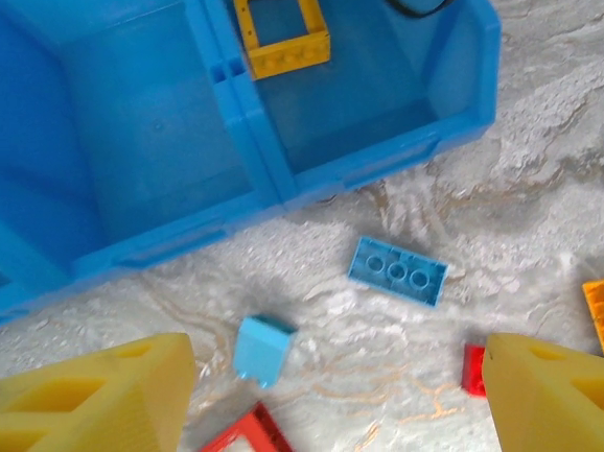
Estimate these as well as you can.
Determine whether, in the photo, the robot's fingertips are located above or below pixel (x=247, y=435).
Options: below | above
above
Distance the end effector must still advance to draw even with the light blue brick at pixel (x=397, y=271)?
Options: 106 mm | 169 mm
169 mm
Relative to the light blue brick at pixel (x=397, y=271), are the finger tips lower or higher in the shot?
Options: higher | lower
lower
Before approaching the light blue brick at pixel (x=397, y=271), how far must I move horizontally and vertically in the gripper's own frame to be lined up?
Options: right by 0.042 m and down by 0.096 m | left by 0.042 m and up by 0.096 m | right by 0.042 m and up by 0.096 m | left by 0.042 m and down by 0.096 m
right by 0.042 m and down by 0.096 m
